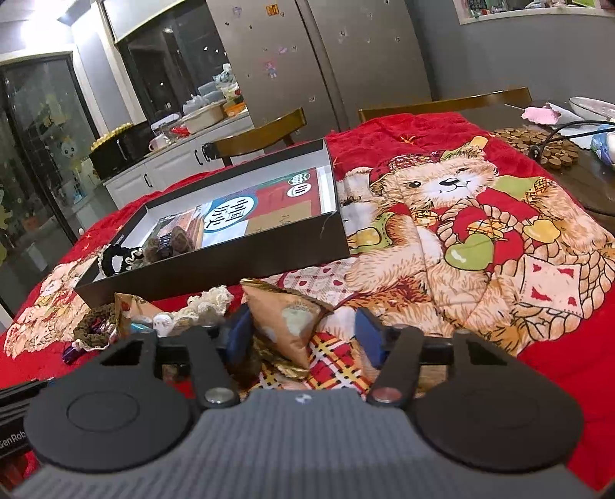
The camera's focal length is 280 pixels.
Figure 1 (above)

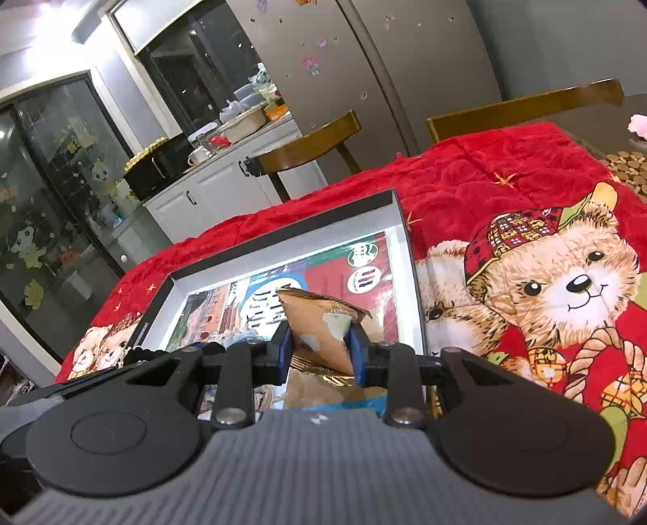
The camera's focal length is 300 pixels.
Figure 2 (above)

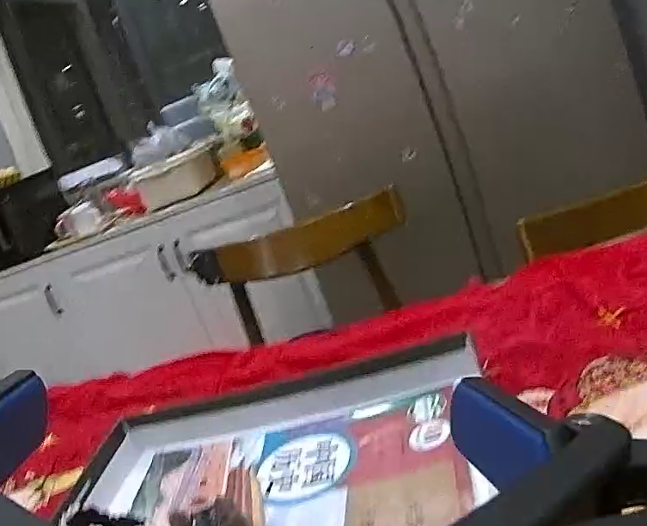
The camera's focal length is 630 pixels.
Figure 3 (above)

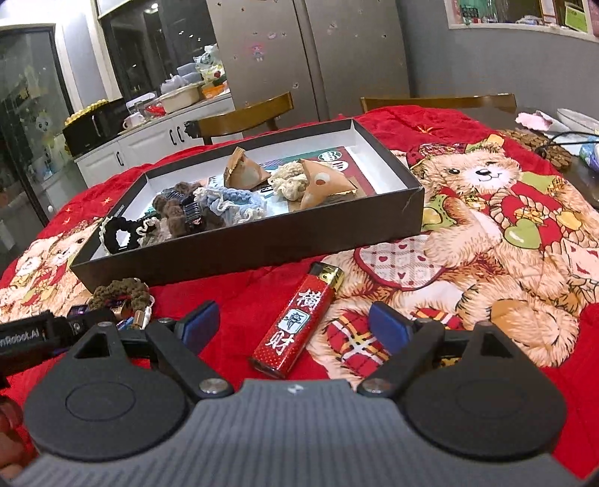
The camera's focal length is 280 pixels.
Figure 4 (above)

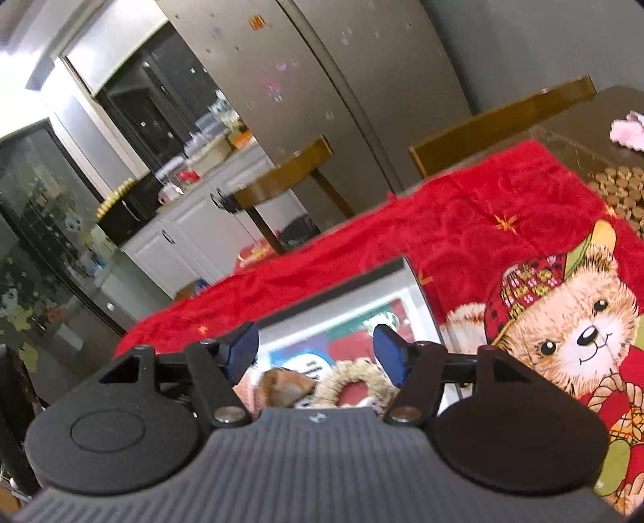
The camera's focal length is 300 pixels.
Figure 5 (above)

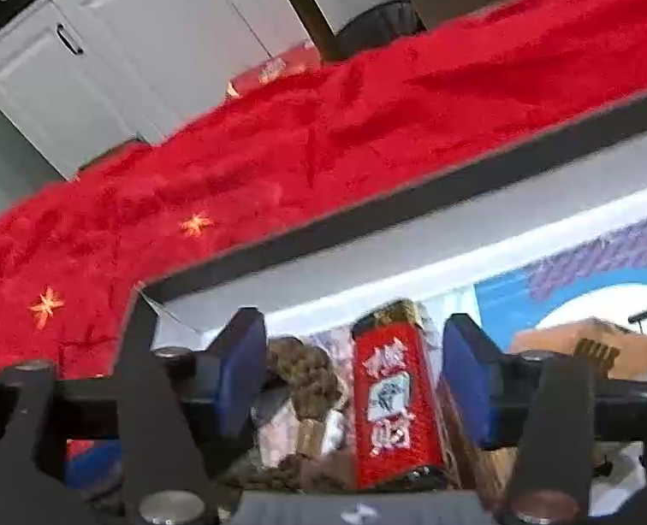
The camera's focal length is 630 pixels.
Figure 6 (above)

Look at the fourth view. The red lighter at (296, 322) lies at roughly 155 millimetres from the camera.
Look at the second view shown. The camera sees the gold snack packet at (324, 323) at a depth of 128 millimetres.
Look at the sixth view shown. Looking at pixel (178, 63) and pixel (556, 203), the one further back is pixel (178, 63).
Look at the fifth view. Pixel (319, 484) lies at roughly 38 millimetres from the camera.
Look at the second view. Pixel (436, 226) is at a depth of 260 millimetres.
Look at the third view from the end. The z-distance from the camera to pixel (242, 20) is 999 millimetres.
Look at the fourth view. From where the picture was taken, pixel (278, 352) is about 142 millimetres away.
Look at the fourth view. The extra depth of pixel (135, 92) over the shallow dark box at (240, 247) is 1601 millimetres.
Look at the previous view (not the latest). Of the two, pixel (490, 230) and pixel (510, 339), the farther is pixel (490, 230).
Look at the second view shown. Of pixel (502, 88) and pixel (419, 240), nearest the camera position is pixel (419, 240).
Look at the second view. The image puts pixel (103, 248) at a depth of 1652 millimetres.
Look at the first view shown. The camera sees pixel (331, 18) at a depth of 1030 millimetres.
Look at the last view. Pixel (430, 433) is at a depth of 154 millimetres.
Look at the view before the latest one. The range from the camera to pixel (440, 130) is 1181 millimetres.
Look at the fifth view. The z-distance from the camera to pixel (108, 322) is 1628 millimetres.
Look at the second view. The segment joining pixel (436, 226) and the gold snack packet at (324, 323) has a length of 177 millimetres.
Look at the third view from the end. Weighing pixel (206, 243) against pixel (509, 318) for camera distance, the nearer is pixel (509, 318).
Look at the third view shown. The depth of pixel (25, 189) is 2106 millimetres.
